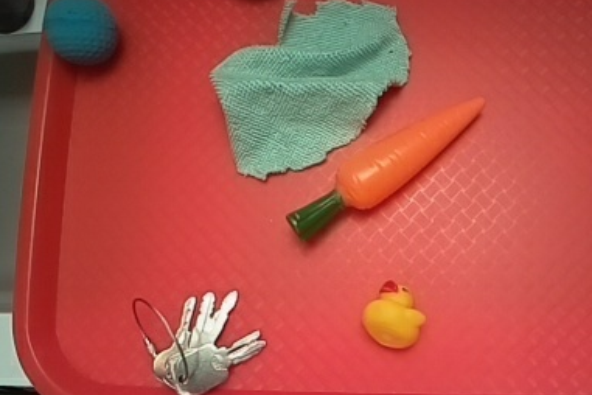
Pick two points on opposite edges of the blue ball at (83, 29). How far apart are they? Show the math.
Physical size ≈ 4.1 cm
Opposite edges: (44, 29), (117, 29)
Size in the image = 117 - 44 = 73 px
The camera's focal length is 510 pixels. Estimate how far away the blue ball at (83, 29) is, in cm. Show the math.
Depth = focal length × physical size / size in the image = 510 × 4.1 / 73 = 28.6 cm
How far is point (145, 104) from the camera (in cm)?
30.8
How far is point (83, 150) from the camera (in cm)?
30.8
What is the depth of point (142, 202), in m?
0.303
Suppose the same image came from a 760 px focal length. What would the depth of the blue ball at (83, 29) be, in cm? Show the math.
Depth = focal length × physical size / size in the image = 760 × 4.1 / 73 = 42.7 cm
